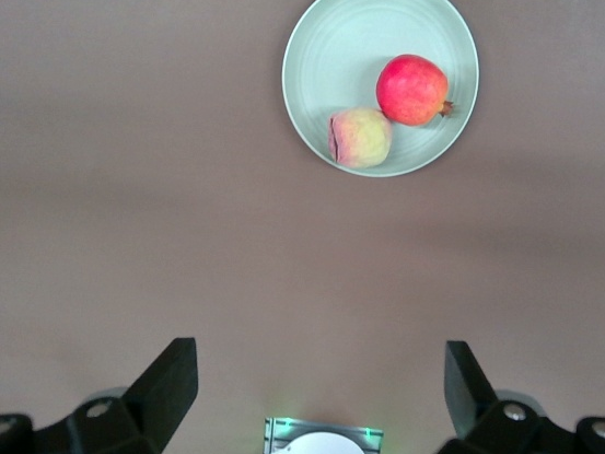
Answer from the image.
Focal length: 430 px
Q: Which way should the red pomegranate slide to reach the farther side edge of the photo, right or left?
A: Left
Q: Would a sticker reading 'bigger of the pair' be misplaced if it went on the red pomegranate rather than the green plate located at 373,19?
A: Yes
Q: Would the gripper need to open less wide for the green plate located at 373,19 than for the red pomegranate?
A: No
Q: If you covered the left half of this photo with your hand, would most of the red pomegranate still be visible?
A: Yes
